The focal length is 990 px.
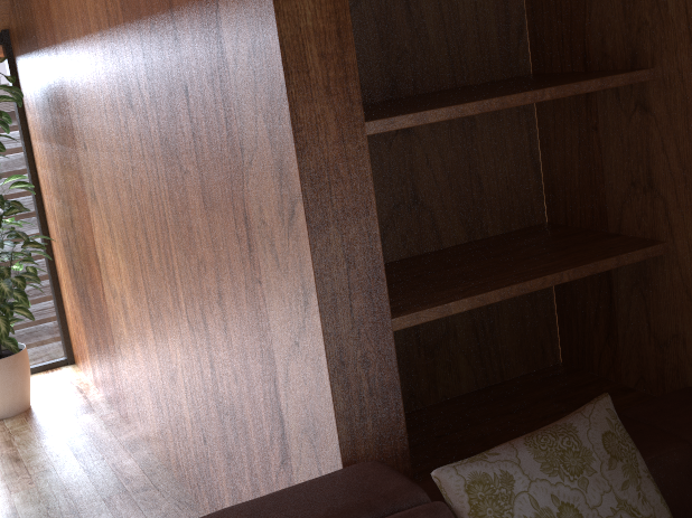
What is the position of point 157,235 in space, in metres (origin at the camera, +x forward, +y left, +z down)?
(2.76, 0.53, -0.07)

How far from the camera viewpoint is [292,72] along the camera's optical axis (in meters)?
1.74

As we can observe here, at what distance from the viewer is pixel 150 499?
3.10 metres

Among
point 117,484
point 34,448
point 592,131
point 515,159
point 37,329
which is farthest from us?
point 37,329

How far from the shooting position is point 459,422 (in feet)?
7.68

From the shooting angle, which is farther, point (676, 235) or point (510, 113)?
point (510, 113)

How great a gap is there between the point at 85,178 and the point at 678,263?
6.96 feet

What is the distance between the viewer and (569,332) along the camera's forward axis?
258 centimetres

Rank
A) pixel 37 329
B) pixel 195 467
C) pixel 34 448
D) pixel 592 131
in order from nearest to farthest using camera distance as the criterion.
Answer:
1. pixel 592 131
2. pixel 195 467
3. pixel 34 448
4. pixel 37 329

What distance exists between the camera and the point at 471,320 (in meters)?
2.50

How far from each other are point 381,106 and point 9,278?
87.5 inches

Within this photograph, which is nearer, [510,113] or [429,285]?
[429,285]

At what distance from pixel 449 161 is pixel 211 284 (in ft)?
2.13

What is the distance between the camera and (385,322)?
1893 millimetres

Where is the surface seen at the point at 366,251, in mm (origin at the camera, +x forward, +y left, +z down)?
(1854, -38, -15)

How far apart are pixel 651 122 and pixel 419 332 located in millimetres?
727

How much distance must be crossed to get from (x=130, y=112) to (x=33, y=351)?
2206 millimetres

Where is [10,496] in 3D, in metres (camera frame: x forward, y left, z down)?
(3.26, 1.11, 0.78)

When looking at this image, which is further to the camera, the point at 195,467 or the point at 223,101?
the point at 195,467

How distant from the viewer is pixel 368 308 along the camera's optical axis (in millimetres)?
1872

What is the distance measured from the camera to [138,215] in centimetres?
291

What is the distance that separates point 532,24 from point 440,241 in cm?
58

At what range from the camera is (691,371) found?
7.28ft
